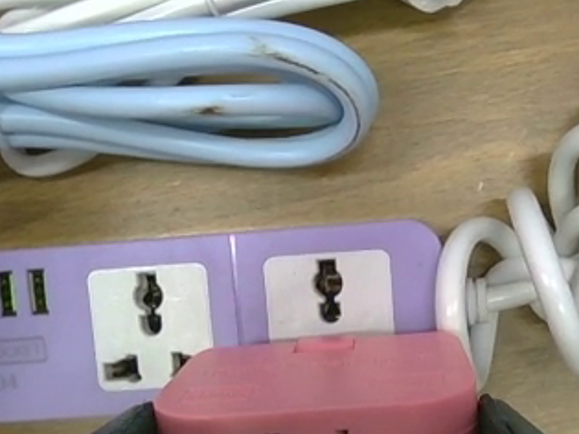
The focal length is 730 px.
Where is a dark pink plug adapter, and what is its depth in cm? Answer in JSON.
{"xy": [375, 409], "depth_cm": 13.6}
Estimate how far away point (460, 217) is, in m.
0.22
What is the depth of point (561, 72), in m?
0.21
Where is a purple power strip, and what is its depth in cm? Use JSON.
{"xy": [67, 335], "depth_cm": 19.8}
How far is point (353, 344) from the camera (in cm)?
17.6
